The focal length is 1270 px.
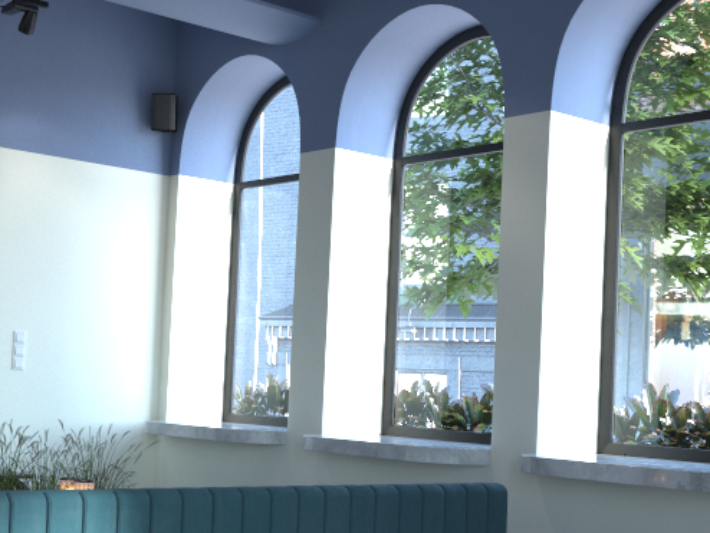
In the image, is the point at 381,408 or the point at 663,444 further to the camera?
the point at 381,408

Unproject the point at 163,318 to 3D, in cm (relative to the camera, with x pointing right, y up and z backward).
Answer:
(-132, -35, -868)

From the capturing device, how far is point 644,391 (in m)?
6.36

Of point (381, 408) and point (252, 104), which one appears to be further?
point (252, 104)

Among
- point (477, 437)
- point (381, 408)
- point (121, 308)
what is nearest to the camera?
point (477, 437)

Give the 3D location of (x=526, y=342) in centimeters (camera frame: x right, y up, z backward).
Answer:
(84, -38, -630)

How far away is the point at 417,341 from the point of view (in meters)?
7.56

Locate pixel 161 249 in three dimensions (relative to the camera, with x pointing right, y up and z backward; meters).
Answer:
(-1.33, 0.12, -8.72)

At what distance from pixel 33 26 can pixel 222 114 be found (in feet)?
5.55

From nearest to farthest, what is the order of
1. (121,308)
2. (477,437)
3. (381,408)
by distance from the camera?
(477,437) → (381,408) → (121,308)

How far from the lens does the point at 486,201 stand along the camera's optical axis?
23.9ft

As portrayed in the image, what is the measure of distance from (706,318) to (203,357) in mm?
3805

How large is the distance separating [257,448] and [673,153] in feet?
10.1

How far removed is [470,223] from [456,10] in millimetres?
1182

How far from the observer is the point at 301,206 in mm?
7700

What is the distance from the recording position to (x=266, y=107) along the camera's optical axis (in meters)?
8.87

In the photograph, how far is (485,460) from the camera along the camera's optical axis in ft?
20.9

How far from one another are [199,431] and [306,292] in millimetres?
1101

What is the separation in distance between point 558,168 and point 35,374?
3648mm

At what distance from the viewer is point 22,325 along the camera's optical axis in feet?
26.2

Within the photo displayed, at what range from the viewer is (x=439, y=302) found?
7.46 m

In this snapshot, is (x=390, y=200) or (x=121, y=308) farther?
(x=121, y=308)

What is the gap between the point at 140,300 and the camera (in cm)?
858
